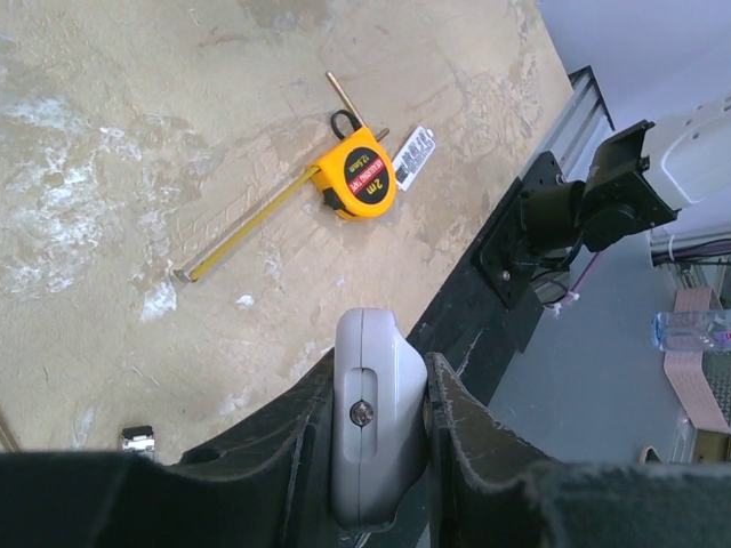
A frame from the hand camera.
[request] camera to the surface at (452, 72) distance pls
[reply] 45.2 centimeters
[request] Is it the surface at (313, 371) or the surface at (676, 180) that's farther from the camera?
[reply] The surface at (676, 180)
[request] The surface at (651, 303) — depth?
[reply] 69.8 centimeters
